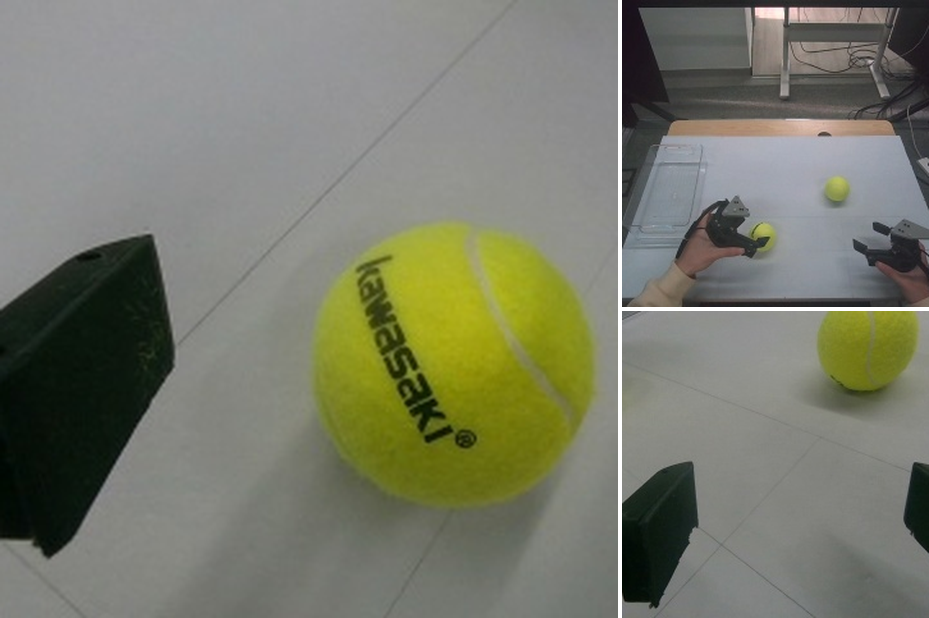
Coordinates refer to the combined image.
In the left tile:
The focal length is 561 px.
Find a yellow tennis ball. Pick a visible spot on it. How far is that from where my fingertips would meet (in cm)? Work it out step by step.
Where the fingertips would meet: at (415, 285), depth ≈ 10.8 cm
Yellow tennis ball: at (454, 361), depth ≈ 10.5 cm
Ahead = object depth - fingertip depth = 10.5 - 10.8 = -0.3 cm
Right of the fingertips ≈ 0.7 cm
Down from the fingertips ≈ 1.4 cm
Straight-line distance = √(ahead² + right² + down²) = √((-0.3)² + 0.7² + 1.4²) = 1.6 cm
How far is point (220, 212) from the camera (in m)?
0.184
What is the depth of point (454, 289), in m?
0.110
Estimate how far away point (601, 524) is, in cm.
15.5
